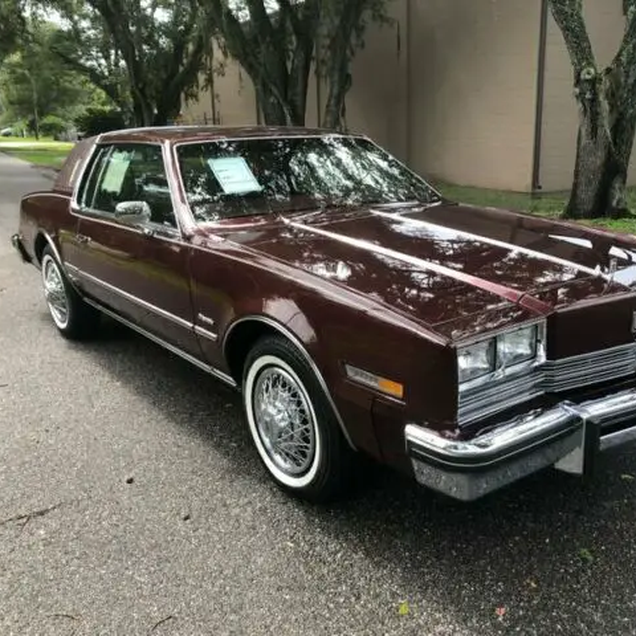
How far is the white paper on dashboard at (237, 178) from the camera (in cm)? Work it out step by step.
Edges: (207, 160), (262, 190)
Actual span ≈ 33.8 cm
Span in pixels = √((262 - 207)² + (190 - 160)²) = 63 px
Focal length ≈ 730 px
Depth = focal length · actual span / span in pixels = 730 · 33.8 / 63 = 391.7 cm
